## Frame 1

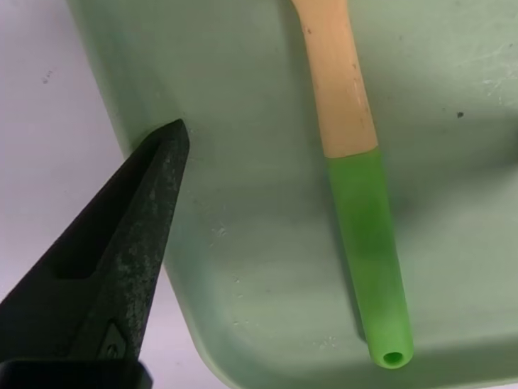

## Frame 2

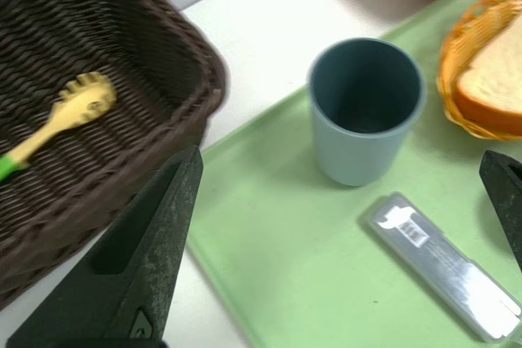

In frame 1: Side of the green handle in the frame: right.
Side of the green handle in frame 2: left.
